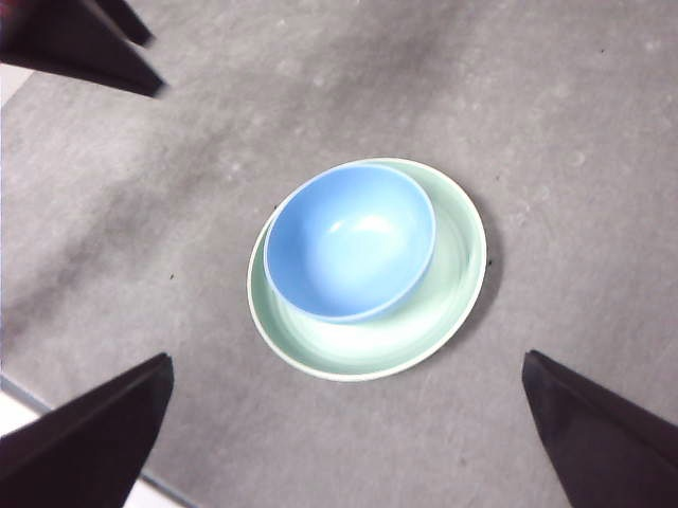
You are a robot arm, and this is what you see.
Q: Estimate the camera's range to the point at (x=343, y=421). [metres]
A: roughly 0.356 m
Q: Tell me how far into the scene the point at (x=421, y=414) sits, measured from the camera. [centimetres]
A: roughly 34.2 cm
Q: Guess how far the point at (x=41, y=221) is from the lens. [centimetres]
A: roughly 57.1 cm
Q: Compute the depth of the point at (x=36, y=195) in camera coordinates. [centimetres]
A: roughly 59.9 cm
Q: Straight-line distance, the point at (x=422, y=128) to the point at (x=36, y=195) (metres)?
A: roughly 0.482 m
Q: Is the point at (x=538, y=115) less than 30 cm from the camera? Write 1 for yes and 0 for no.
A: 0
